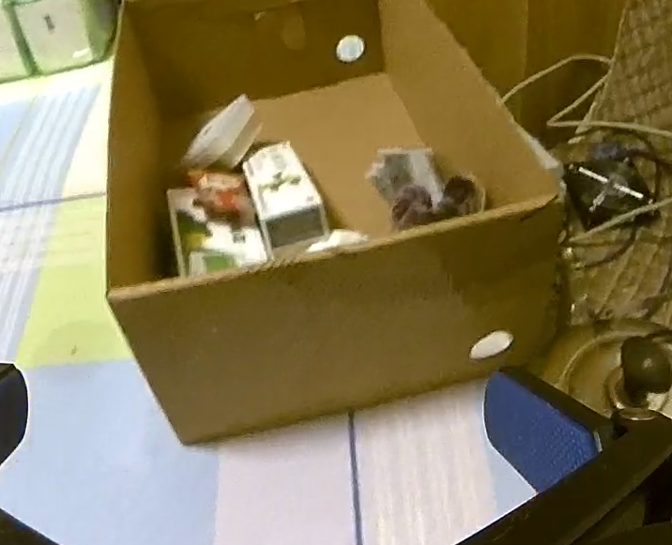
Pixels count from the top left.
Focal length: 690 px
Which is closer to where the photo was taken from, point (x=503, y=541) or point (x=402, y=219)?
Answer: point (x=503, y=541)
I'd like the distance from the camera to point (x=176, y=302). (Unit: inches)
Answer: approximately 11.9 inches
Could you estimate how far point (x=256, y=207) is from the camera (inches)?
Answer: approximately 17.1 inches
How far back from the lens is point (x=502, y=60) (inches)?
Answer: approximately 40.6 inches
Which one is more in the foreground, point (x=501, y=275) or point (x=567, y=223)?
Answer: point (x=501, y=275)
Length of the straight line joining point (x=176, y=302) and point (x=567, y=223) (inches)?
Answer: approximately 28.2 inches
